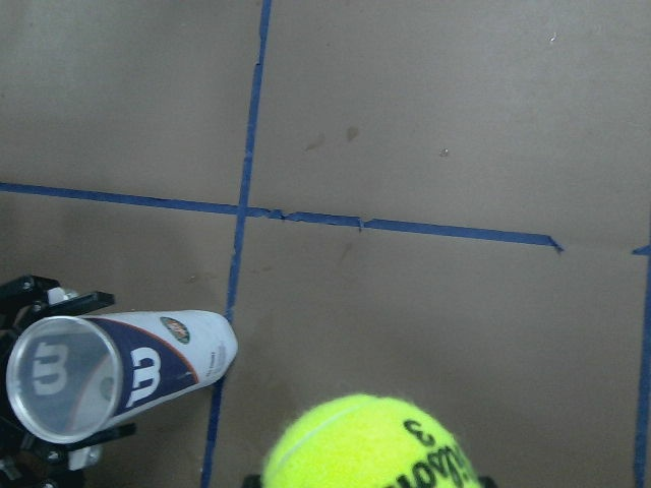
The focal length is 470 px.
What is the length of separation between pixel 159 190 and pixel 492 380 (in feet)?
1.295

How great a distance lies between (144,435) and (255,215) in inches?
10.20

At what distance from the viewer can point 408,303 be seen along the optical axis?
1.504ft

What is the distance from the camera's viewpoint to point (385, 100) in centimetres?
48.2

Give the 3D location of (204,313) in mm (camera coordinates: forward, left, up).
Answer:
(457, 118, -69)

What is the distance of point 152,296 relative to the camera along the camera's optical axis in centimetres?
50.7

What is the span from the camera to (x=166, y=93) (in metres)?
0.527

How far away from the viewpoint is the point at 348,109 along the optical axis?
0.488 meters

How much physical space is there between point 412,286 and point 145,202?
302 millimetres

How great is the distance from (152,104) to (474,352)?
43.3 centimetres

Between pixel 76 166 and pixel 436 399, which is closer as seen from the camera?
pixel 436 399

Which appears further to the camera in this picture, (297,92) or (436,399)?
(297,92)

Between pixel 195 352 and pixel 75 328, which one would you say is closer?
pixel 75 328

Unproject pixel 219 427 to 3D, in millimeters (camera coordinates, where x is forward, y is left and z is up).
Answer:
(480, 110, -189)

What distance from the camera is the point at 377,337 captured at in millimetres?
461

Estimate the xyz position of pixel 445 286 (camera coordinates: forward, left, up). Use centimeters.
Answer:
(45.4, -11.4, -4.2)

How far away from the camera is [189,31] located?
0.529 m

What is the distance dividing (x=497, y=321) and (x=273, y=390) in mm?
230

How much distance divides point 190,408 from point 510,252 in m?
0.356

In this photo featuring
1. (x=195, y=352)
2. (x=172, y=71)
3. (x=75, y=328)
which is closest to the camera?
(x=75, y=328)

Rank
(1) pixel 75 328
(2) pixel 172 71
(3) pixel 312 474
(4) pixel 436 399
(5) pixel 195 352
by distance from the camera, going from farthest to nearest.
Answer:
(2) pixel 172 71
(4) pixel 436 399
(5) pixel 195 352
(1) pixel 75 328
(3) pixel 312 474

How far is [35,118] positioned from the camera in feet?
1.820

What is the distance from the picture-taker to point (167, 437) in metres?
0.488
